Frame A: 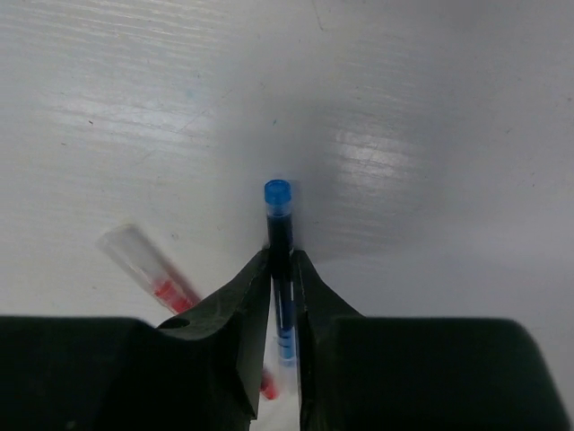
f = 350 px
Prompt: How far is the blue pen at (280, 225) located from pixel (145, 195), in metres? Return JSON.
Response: {"result_m": 0.050}

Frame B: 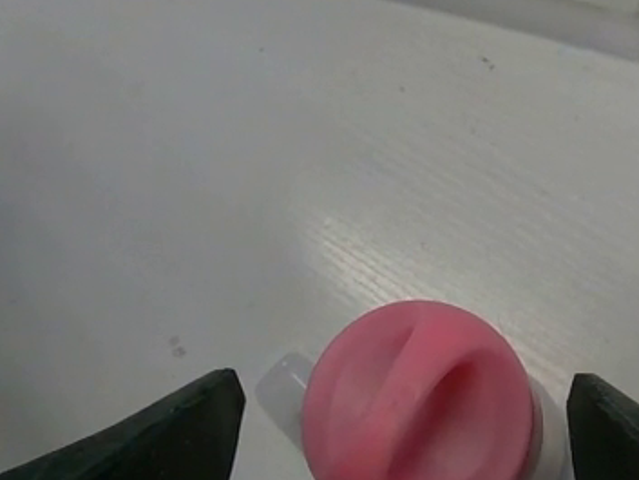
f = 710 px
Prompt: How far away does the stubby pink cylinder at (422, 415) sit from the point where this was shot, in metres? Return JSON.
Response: {"result_m": 0.112}

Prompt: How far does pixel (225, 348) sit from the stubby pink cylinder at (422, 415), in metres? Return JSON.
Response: {"result_m": 0.167}

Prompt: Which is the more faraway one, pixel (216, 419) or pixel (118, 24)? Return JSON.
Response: {"result": "pixel (118, 24)"}

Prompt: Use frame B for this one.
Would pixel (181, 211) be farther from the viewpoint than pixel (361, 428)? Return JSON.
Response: {"result": true}

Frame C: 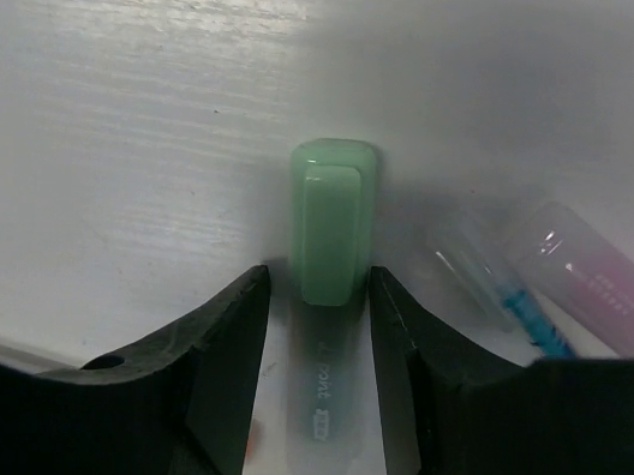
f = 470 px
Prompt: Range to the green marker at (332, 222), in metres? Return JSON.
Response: {"result_m": 0.130}

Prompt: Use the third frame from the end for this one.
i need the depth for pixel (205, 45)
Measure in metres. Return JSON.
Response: {"result_m": 0.097}

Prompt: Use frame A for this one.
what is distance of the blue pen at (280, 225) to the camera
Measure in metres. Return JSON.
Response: {"result_m": 0.131}

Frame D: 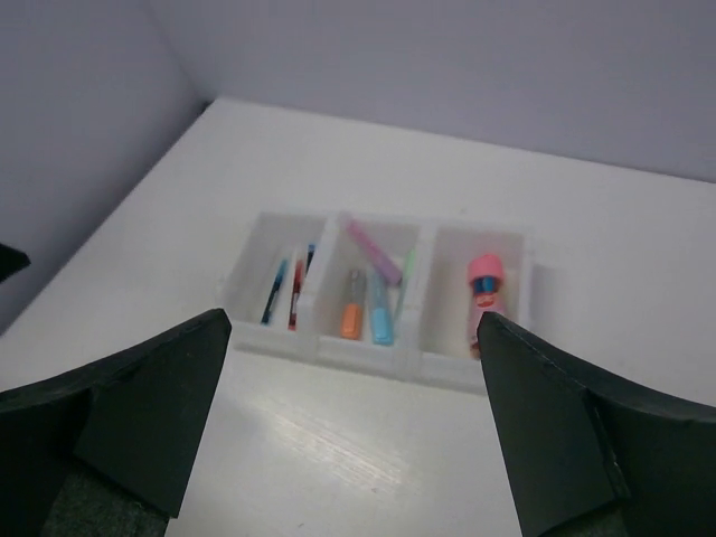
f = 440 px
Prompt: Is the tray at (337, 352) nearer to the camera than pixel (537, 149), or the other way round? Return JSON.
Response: {"result": "tray at (337, 352)"}

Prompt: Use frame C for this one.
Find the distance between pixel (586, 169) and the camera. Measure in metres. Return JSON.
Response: {"result_m": 0.132}

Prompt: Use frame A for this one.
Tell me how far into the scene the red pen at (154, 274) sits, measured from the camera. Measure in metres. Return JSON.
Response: {"result_m": 0.150}

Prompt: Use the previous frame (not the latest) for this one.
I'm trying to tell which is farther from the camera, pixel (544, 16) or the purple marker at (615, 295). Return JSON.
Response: {"result": "purple marker at (615, 295)"}

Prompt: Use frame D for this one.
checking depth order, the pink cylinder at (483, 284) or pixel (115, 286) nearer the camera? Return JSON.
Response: {"result": "pink cylinder at (483, 284)"}

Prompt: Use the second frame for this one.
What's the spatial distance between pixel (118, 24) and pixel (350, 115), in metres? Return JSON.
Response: {"result_m": 0.122}

